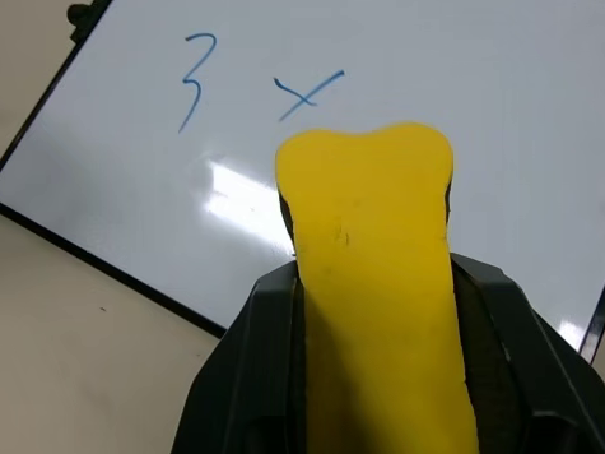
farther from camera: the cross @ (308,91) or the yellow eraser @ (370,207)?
The cross.
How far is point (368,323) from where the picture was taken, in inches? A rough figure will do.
3 in.
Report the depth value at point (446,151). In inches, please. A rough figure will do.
4 in.
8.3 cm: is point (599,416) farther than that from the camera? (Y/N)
N.
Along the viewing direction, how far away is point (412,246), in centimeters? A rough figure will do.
9 cm.
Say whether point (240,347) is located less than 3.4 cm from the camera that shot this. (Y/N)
N.
